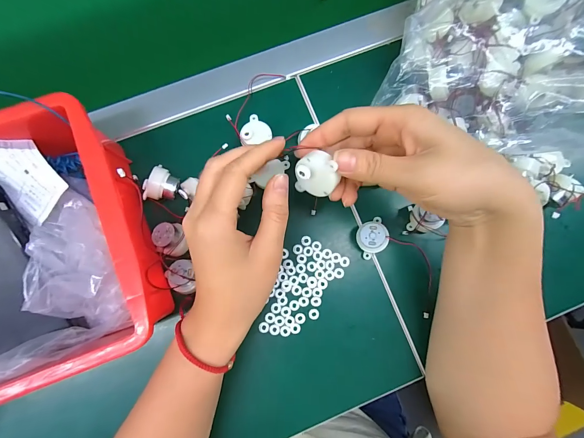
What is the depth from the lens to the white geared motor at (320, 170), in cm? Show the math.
Opposite edges: (317, 149), (317, 197)
True size parallel to the image plane ≈ 3.5 cm
Size in the image = 197 - 149 = 48 px
Focal length ≈ 290 px
Depth = focal length · true size / size in the image = 290 · 3.5 / 48 = 21.1 cm
